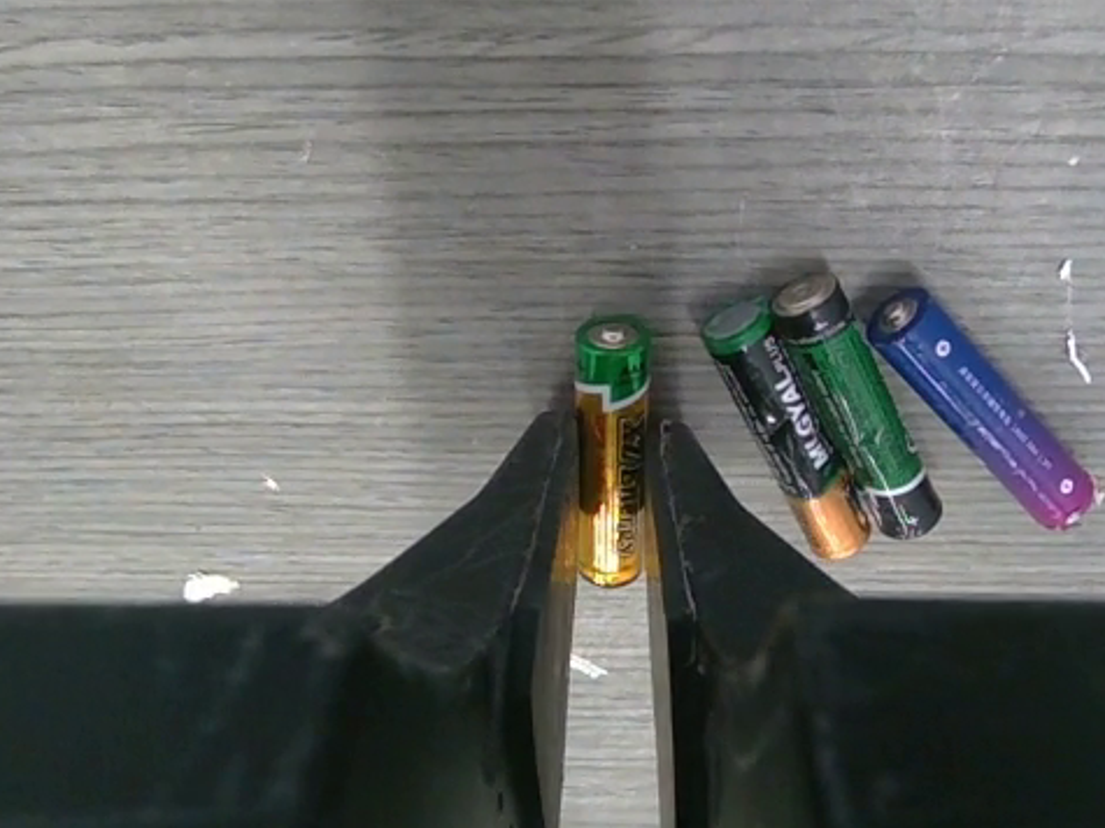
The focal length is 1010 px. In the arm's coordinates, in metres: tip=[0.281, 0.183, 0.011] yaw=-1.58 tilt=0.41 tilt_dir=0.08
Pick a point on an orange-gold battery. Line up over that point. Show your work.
Orange-gold battery: at (615, 338)
Going straight down, the gripper lands at: (611, 434)
Gap right in the image ≈ 0.001 m
Gap up in the image ≈ 0.020 m
Image right, in the arm's axes = (cos(yaw), sin(yaw)) = (cos(-1.58), sin(-1.58)) = (-0.009, -1.000)
Image up, in the arm's axes = (-sin(yaw), cos(yaw)) = (1.000, -0.009)
Move = gap right × image right + gap up × image up = 0.001 × (-0.009, -1.000) + 0.020 × (1.000, -0.009) = (0.020, -0.001) m
Target = tip + move = (0.281, 0.183) + (0.020, -0.001) = (0.301, 0.182) m
Length of the move = √(0.020² + (-0.001)²) = 0.02002 m
Lined up already (within 0.02 m)? 0.02002 ≥ 0.02, so no
